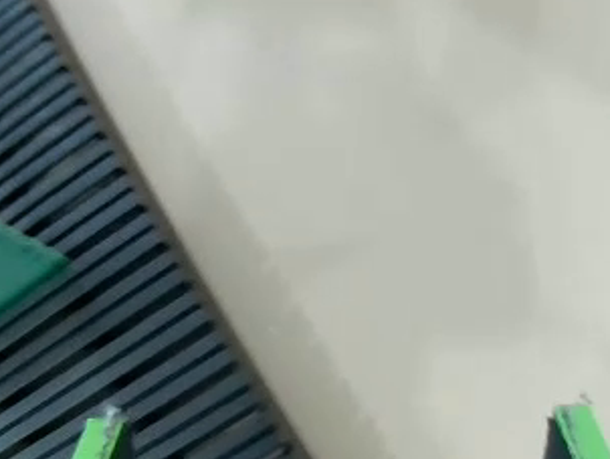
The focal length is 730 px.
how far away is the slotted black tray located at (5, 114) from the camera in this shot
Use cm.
26.8
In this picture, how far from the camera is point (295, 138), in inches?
10.6
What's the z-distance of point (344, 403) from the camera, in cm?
25.6
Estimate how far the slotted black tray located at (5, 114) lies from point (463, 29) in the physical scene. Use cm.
18.0
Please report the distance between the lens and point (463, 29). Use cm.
26.5
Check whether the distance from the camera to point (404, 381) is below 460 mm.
Yes
